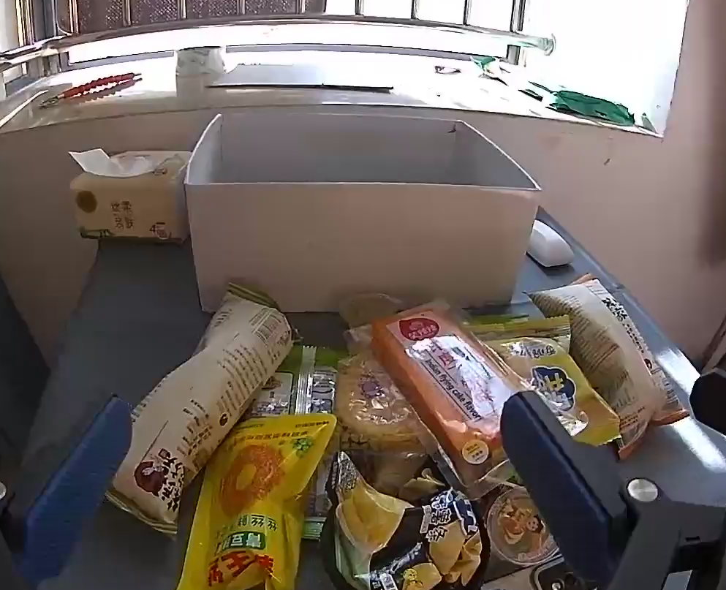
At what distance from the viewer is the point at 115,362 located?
311mm

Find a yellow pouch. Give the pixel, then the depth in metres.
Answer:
(255, 497), 0.203 metres

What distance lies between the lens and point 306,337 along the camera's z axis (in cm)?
35.7

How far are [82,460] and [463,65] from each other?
1102 mm

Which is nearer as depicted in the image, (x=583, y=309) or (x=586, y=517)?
(x=586, y=517)

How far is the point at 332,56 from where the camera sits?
890mm

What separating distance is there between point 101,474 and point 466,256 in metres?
0.33

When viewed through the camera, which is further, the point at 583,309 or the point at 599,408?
the point at 583,309

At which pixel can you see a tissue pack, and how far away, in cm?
(131, 197), 41.2 cm

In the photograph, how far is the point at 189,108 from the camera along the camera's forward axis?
494 millimetres

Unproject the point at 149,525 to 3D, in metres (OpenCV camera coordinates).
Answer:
(-0.118, 0.136, 0.214)

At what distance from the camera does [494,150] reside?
43.0 centimetres

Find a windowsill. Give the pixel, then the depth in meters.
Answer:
(255, 95), 0.549 meters

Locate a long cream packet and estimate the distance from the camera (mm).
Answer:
[204,402], 236 mm

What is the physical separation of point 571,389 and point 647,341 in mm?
195

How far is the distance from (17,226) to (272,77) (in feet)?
1.51

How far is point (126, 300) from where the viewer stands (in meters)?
0.37

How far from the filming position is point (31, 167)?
46.5cm

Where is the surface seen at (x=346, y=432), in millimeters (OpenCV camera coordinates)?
(-8, 81, 255)

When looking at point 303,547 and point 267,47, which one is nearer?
point 303,547

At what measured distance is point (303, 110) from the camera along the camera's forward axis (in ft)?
1.70

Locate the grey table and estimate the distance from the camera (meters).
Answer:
[123,336], 0.334 meters

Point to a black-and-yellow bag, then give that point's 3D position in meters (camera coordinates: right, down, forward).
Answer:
(409,541), at (0.023, 0.113, 0.184)
